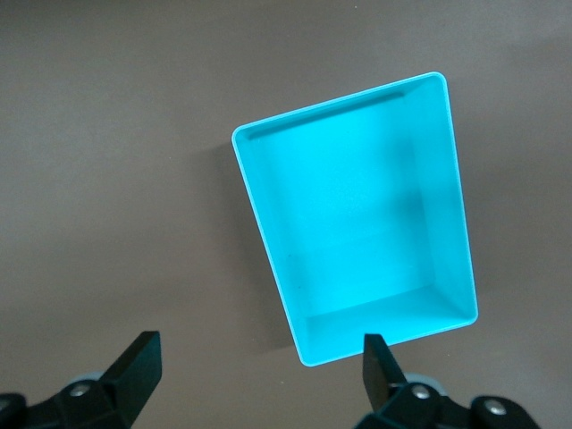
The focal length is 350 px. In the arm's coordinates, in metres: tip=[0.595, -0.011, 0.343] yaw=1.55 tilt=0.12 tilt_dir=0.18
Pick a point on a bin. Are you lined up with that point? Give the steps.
Bin: at (357, 224)
Spot straight below the gripper: (272, 205)
Offset right in the picture: about 0.121 m
Offset up in the picture: about -0.031 m
Picture right, in the arm's axes = (cos(yaw), sin(yaw)) = (cos(1.55), sin(1.55)) = (0.021, 1.000)
Picture up, in the arm's axes = (-sin(yaw), cos(yaw)) = (-1.000, 0.021)
Move = offset right * picture right + offset up * picture up = 0.121 * (0.021, 1.000) + (-0.031) * (-1.000, 0.021) = (0.034, 0.120) m
Target = tip + move = (0.595, -0.011) + (0.034, 0.120) = (0.629, 0.109) m
Length of the move = sqrt(0.034^2 + 0.120^2) = 0.125 m
Lined up (within 0.02 m)? 0.125 >= 0.02, so no
